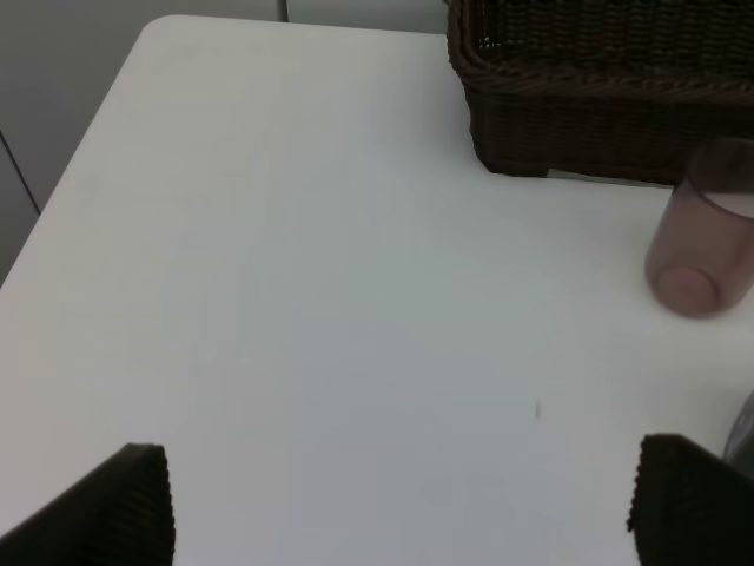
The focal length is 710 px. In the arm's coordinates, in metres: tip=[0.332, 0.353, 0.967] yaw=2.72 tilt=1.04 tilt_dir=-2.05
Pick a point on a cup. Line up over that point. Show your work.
Cup: at (700, 258)
Where the gripper would land: below the image
Offset right in the image ≈ 0.202 m
Offset up in the image ≈ 0.209 m
Image right, in the arm's axes = (cos(yaw), sin(yaw)) = (cos(2.72), sin(2.72)) = (-0.912, 0.409)
Image up, in the arm's axes = (-sin(yaw), cos(yaw)) = (-0.409, -0.912)
Move = offset right · image right + offset up · image up = 0.202 · (-0.912, 0.409) + 0.209 · (-0.409, -0.912) = (-0.270, -0.108) m
Goal = tip + move = (0.332, 0.353) + (-0.270, -0.108) = (0.062, 0.245) m
Length of the move = √((-0.270)² + (-0.108)²) = 0.291 m
Lined up to begin with (within 0.02 m)? 0.291 ≥ 0.02, so no
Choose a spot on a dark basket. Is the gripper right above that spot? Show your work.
Dark basket: at (590, 87)
Where the gripper would land: below the image
Offset right in the image ≈ 0.145 m
Offset up in the image ≈ 0.313 m
Image right, in the arm's axes = (cos(yaw), sin(yaw)) = (cos(2.72), sin(2.72)) = (-0.912, 0.409)
Image up, in the arm's axes = (-sin(yaw), cos(yaw)) = (-0.409, -0.912)
Move = offset right · image right + offset up · image up = 0.145 · (-0.912, 0.409) + 0.313 · (-0.409, -0.912) = (-0.260, -0.226) m
Goal = tip + move = (0.332, 0.353) + (-0.260, -0.226) = (0.072, 0.127) m
Length of the move = √((-0.260)² + (-0.226)²) = 0.344 m
Lined up (within 0.02 m)? 0.344 ≥ 0.02, so no
